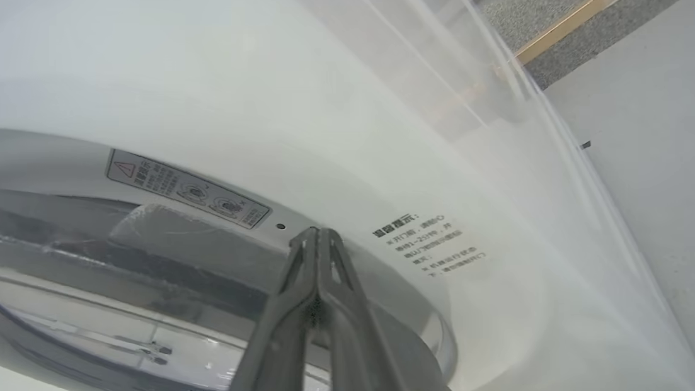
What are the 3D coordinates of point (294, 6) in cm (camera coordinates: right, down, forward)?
(-1.7, -6.1, 10.9)

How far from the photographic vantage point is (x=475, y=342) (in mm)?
241

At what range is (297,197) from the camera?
0.16m

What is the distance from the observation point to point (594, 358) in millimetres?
264

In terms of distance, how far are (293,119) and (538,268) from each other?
0.15m

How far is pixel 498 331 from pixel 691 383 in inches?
9.33

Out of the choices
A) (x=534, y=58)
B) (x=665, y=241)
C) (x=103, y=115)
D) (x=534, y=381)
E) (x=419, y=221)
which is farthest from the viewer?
(x=534, y=58)

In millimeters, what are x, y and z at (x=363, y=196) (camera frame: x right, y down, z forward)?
(7, 1, 154)

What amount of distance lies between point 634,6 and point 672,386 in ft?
2.28

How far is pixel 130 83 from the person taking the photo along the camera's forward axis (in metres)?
0.12

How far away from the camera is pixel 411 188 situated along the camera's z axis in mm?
151

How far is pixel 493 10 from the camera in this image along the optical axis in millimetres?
874

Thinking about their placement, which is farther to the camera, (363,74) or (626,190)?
(626,190)

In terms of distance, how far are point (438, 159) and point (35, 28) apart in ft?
0.50

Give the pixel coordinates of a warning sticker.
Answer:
(187,190)

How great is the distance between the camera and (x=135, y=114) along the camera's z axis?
0.13 meters

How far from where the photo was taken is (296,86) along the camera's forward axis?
12.1cm

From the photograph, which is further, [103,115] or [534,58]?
[534,58]
